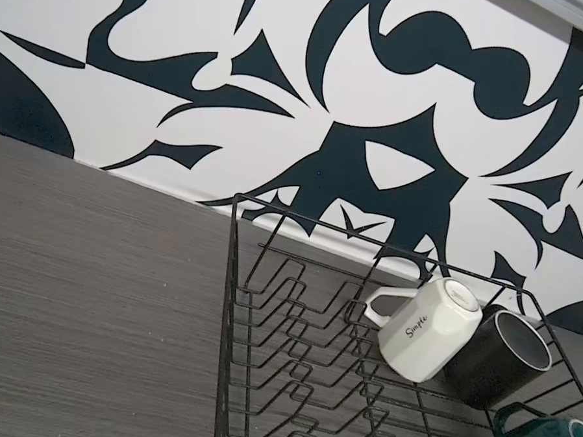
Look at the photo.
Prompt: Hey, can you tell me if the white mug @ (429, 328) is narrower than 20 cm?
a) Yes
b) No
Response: a) Yes

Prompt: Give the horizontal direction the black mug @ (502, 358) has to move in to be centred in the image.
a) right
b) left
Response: b) left

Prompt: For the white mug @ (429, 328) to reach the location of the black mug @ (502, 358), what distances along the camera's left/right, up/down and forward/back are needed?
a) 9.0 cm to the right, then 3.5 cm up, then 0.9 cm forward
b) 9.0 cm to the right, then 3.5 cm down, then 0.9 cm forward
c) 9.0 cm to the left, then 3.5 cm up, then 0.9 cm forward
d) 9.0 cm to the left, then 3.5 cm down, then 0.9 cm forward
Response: b) 9.0 cm to the right, then 3.5 cm down, then 0.9 cm forward

